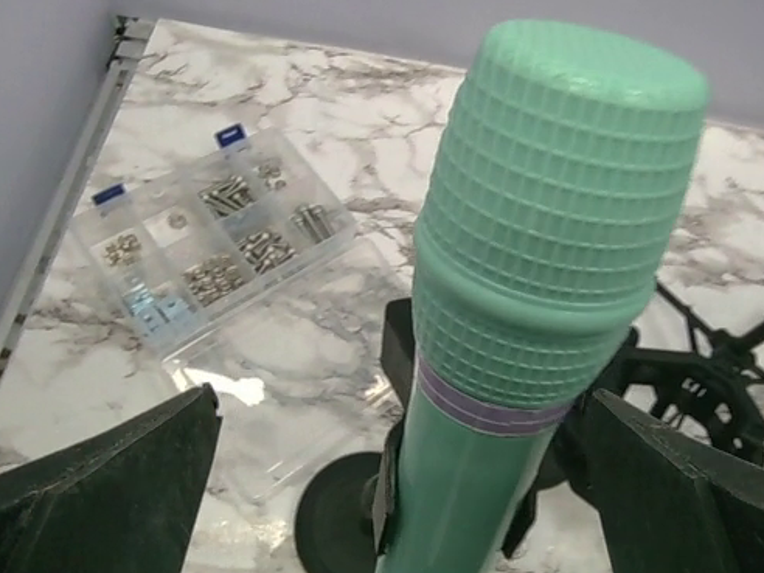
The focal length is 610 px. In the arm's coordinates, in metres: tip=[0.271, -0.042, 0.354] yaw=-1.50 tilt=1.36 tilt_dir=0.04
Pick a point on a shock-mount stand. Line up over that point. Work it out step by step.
Shock-mount stand: pixel (347, 522)
Going straight down, the gripper lands at: (399, 403)
Offset right in the image ≈ 0.003 m
Offset up in the image ≈ 0.027 m, after correcting for the viewing angle (in raw pixels, the point is below the landing spot)
Image right, in the arm's axes = (cos(yaw), sin(yaw)) = (cos(-1.50), sin(-1.50)) = (0.071, -0.997)
Image up, in the arm's axes = (-sin(yaw), cos(yaw)) = (0.997, 0.071)
Move = offset right × image right + offset up × image up = 0.003 × (0.071, -0.997) + 0.027 × (0.997, 0.071) = (0.027, -0.001) m
Target = tip + move = (0.271, -0.042) + (0.027, -0.001) = (0.298, -0.043) m
Length of the move = √(0.027² + (-0.001)²) = 0.027 m
Lined up before moving (within 0.02 m)? 0.027 ≥ 0.02, so no
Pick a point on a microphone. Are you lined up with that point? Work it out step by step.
Microphone: pixel (567, 149)
Going straight down, the gripper lands at: (399, 403)
Offset right in the image ≈ 0.015 m
Offset up in the image ≈ 0.011 m
Image right, in the arm's axes = (cos(yaw), sin(yaw)) = (cos(-1.50), sin(-1.50)) = (0.071, -0.997)
Image up, in the arm's axes = (-sin(yaw), cos(yaw)) = (0.997, 0.071)
Move = offset right × image right + offset up × image up = 0.015 × (0.071, -0.997) + 0.011 × (0.997, 0.071) = (0.012, -0.014) m
Target = tip + move = (0.271, -0.042) + (0.012, -0.014) = (0.283, -0.056) m
Length of the move = √(0.012² + (-0.014)²) = 0.018 m
Lined up (within 0.02 m)? 0.018 < 0.02, so yes
